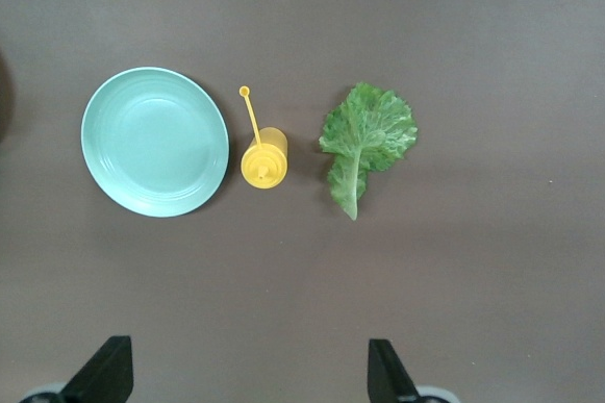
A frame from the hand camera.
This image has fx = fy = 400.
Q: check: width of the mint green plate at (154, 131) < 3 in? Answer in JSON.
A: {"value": false}
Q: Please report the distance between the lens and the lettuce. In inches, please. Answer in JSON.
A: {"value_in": 20.5}
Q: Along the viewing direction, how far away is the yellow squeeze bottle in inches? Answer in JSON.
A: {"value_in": 16.0}
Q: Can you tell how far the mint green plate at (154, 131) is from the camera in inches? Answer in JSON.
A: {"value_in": 21.6}
